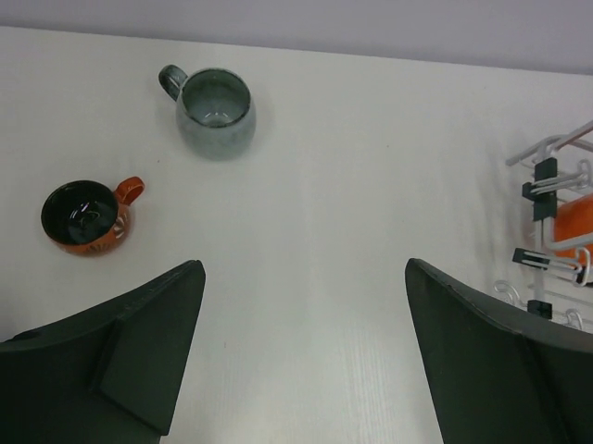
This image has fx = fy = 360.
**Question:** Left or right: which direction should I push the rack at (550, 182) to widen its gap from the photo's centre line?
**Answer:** right

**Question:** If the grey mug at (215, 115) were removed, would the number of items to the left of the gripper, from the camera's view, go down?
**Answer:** yes

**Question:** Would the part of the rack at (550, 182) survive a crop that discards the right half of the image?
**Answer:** no

